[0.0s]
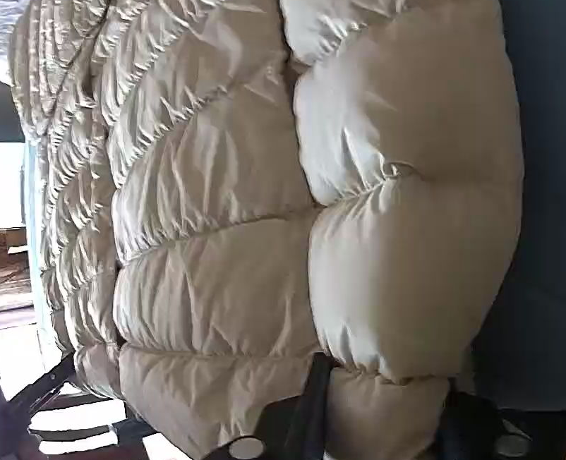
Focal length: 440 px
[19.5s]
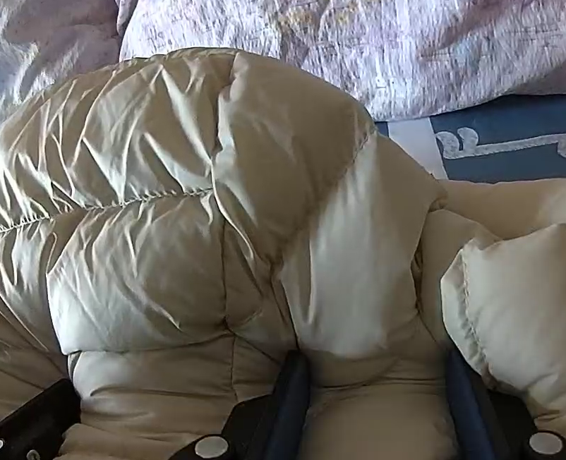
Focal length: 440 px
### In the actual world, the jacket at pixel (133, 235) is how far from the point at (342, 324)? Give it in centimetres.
6.1

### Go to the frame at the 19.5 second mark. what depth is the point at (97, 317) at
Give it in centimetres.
11.5

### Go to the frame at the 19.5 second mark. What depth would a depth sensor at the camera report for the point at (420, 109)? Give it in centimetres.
25.9

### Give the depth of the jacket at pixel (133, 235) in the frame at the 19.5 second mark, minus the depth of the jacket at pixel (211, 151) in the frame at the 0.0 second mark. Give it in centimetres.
-3.9

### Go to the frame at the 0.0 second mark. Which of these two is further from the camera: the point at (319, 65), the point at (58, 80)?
point at (58, 80)

